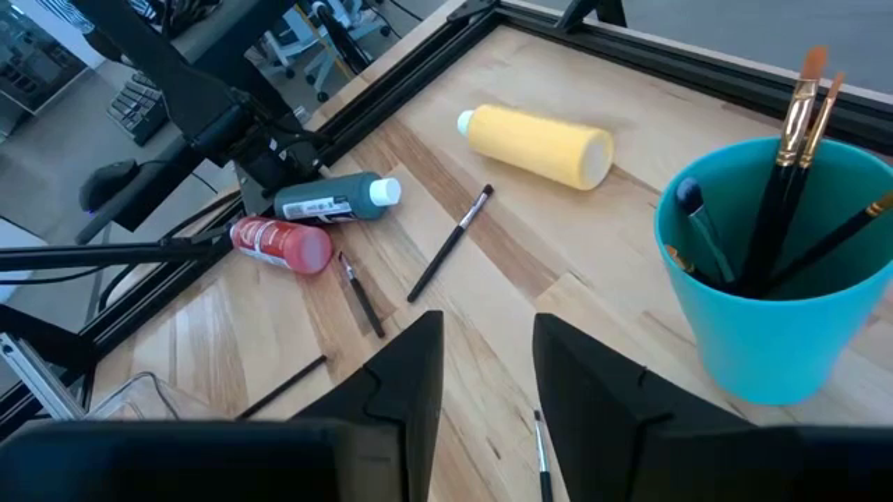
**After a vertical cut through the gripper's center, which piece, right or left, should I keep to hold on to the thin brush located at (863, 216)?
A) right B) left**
A) right

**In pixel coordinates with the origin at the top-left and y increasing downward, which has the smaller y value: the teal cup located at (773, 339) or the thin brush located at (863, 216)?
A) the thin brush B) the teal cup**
A) the thin brush

